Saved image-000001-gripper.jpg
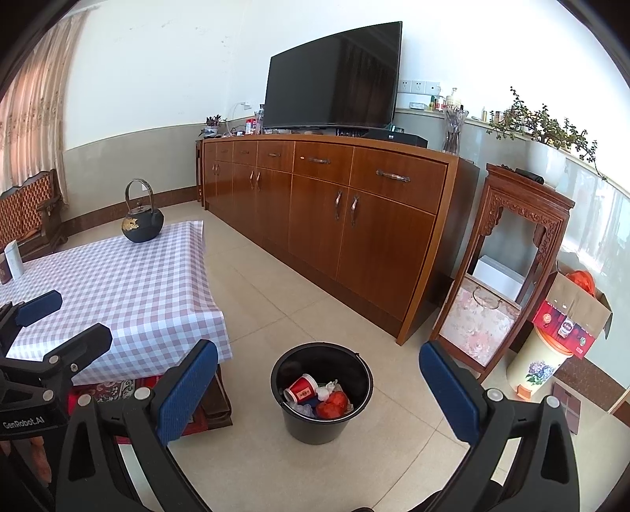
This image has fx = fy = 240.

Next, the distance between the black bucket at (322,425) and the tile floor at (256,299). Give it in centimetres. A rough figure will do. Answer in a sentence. The black bucket at (322,425) and the tile floor at (256,299) sit about 78 cm from each other.
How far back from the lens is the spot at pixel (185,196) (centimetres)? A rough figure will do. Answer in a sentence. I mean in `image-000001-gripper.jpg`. Looking through the camera, the spot at pixel (185,196) is about 255 cm away.
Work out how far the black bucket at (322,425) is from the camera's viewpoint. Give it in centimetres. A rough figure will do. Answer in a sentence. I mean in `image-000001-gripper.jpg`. In camera coordinates, the black bucket at (322,425) has a depth of 45 cm.
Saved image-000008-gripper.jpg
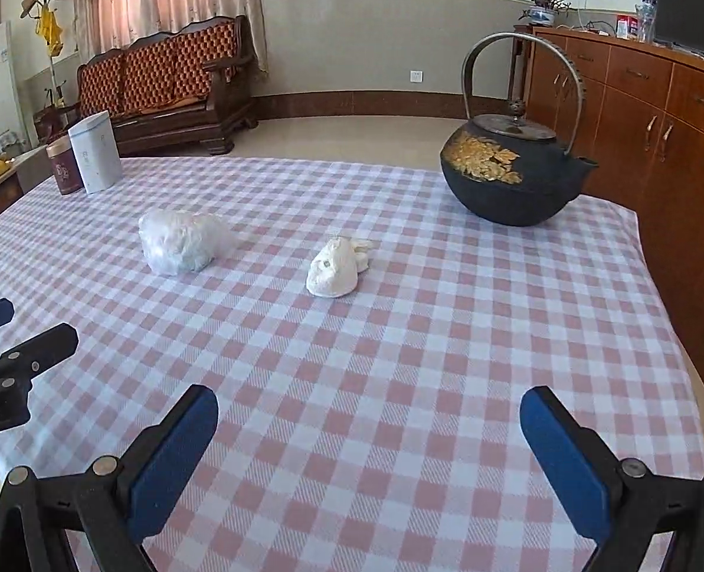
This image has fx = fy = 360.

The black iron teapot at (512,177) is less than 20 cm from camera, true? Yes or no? no
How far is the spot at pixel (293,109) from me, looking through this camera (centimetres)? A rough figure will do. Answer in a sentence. From the lens, the spot at pixel (293,109) is about 237 cm away.
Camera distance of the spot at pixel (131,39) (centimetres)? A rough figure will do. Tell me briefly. The depth of the spot at pixel (131,39) is 193 cm.
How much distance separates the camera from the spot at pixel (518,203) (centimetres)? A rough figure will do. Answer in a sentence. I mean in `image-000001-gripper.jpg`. Looking through the camera, the spot at pixel (518,203) is about 50 cm away.
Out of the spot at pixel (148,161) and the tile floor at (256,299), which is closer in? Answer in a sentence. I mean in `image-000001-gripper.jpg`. The spot at pixel (148,161) and the tile floor at (256,299) differ in depth, and the closer of them is the tile floor at (256,299).
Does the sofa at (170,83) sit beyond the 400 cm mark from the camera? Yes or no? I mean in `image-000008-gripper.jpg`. no
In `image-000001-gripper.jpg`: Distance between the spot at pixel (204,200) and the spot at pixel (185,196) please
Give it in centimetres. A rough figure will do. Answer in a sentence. The vector from the spot at pixel (204,200) to the spot at pixel (185,196) has a length of 54 cm.
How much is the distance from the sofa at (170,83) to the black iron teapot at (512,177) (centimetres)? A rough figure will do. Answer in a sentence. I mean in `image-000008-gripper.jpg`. The estimated distance from the black iron teapot at (512,177) to the sofa at (170,83) is 263 cm.
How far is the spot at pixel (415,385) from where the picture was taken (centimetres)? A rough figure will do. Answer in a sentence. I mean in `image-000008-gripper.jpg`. The z-distance from the camera to the spot at pixel (415,385) is 21 cm.
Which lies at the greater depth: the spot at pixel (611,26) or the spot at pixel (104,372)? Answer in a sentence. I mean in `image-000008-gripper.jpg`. Comparing the spot at pixel (104,372) and the spot at pixel (611,26), the more distant object is the spot at pixel (611,26).
